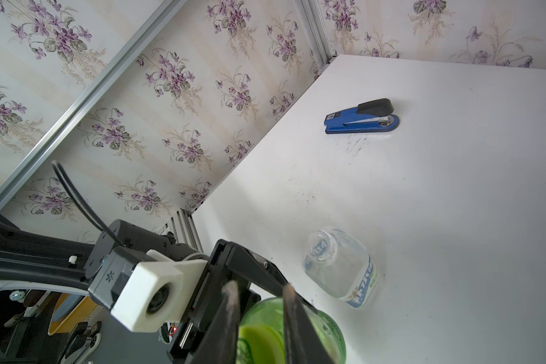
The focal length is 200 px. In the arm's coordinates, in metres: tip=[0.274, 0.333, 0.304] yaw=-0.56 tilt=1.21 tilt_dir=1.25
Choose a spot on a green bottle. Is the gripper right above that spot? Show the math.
Green bottle: pixel (259, 344)
Spot straight below the gripper: (371, 339)
Gap right in the picture ≈ -0.003 m
Gap up in the picture ≈ -0.016 m
Picture right, in the arm's axes = (cos(yaw), sin(yaw)) = (cos(-0.56), sin(-0.56)) = (0.847, -0.531)
Picture up, in the arm's axes = (-sin(yaw), cos(yaw)) = (0.531, 0.847)
Move = gap right * picture right + gap up * picture up = -0.003 * (0.847, -0.531) + (-0.016) * (0.531, 0.847) = (-0.011, -0.012) m
Goal = tip + move = (0.274, 0.333) + (-0.011, -0.012) = (0.263, 0.321) m
Length of the move = sqrt((-0.011)^2 + (-0.012)^2) = 0.016 m
Lined up (within 0.02 m)? 0.016 < 0.02, so yes
